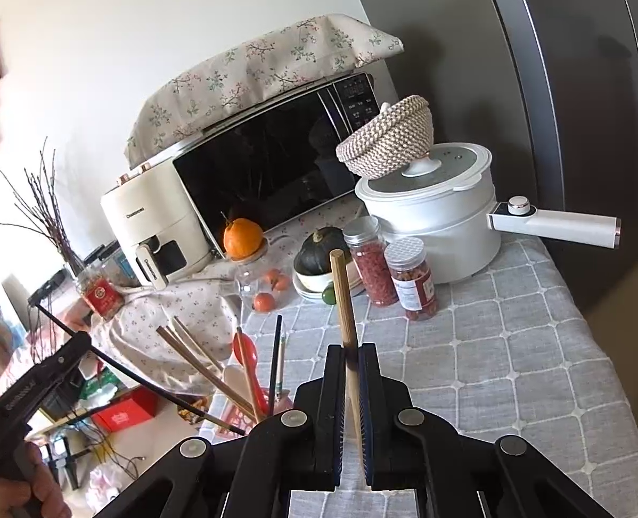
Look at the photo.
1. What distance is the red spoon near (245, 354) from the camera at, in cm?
35.2 centimetres
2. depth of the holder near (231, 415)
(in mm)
349 millimetres
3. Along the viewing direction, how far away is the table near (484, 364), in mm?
361 millimetres
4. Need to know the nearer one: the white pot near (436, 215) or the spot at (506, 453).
the spot at (506, 453)
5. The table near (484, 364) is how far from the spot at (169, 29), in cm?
110.8 centimetres
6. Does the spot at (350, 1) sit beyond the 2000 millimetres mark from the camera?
no
